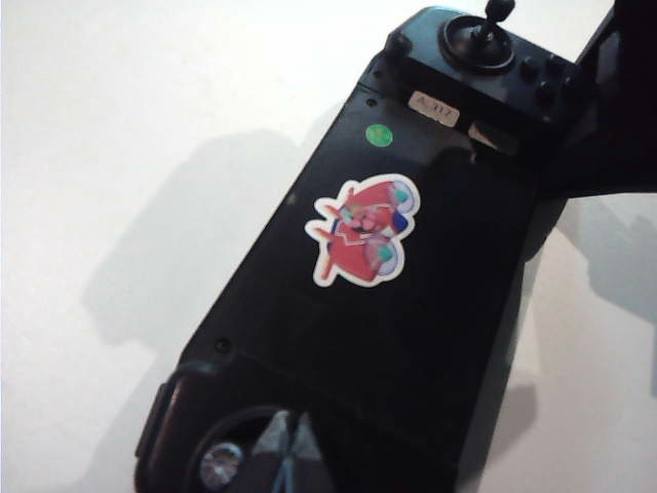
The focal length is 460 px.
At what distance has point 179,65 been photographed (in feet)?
0.623

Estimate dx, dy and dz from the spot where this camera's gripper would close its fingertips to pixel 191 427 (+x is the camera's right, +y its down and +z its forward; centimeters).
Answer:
(-2.4, 0.3, 1.2)

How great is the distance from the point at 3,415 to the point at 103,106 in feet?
0.357

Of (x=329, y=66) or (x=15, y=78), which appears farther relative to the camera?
(x=329, y=66)

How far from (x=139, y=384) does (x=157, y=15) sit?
151 mm

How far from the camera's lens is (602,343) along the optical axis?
0.189m

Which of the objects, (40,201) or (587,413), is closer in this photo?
(40,201)

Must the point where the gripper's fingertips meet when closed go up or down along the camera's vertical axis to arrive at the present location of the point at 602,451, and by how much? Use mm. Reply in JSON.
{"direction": "down", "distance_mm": 36}

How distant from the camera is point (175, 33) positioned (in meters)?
0.196

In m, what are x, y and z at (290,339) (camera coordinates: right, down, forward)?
(-0.013, 0.024, 0.124)

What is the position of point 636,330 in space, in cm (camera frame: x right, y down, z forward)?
(12.5, 3.4, 19.6)

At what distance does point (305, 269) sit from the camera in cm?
13.5

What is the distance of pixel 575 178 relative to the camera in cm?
16.3

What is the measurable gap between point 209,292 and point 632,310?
0.572 ft

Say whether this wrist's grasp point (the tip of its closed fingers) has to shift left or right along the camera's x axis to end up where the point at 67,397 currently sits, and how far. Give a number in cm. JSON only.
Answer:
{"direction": "left", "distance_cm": 6.7}

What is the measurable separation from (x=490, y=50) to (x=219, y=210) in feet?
0.386

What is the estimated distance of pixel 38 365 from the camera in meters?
0.134

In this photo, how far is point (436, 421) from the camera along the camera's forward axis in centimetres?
12.2

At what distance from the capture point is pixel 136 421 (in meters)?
0.134

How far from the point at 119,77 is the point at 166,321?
0.099 m

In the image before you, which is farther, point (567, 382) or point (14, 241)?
point (567, 382)

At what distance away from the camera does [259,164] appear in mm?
181

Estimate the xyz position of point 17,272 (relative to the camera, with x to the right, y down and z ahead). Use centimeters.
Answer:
(-9.7, 0.8, 14.2)

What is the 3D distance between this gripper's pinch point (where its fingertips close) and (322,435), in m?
0.020

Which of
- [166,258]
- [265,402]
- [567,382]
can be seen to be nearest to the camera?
[265,402]

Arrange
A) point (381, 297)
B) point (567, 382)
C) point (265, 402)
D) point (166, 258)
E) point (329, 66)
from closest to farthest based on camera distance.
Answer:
point (265, 402) → point (381, 297) → point (166, 258) → point (567, 382) → point (329, 66)
